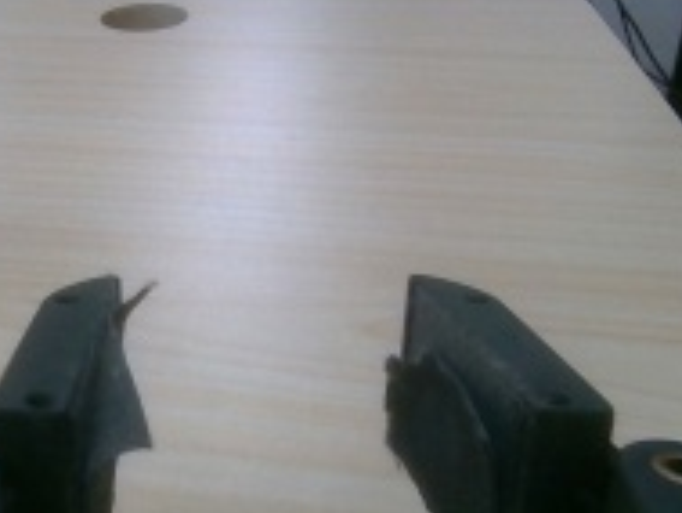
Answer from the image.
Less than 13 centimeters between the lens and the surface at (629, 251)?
no

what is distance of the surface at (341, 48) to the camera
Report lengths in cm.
approximately 42.6 centimeters

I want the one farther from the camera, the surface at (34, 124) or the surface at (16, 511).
the surface at (34, 124)

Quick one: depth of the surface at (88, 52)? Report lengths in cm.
approximately 39.6 centimeters

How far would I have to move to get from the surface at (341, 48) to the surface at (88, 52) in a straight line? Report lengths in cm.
approximately 13.3 centimeters

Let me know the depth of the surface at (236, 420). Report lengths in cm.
approximately 19.8 centimeters

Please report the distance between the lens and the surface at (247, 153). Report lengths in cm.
approximately 31.8 centimeters

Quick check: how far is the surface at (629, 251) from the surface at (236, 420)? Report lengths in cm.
approximately 15.5 centimeters

